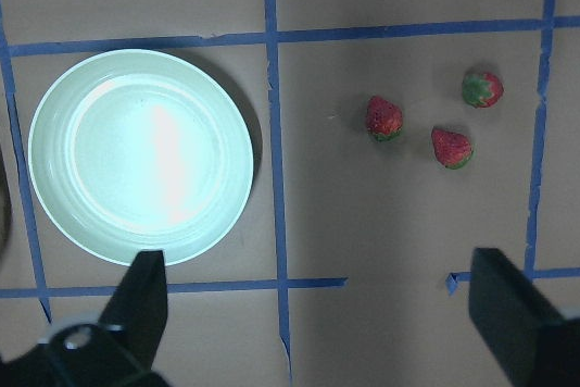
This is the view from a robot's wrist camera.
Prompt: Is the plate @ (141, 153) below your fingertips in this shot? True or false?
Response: False

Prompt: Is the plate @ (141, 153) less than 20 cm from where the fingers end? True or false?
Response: False

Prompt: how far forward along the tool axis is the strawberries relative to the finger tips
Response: 28.1 cm

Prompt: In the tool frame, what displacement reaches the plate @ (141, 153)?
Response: Left: 14.4 cm; down: 3.5 cm; forward: 29.7 cm

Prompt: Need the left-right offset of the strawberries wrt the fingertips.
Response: Right: 13.0 cm

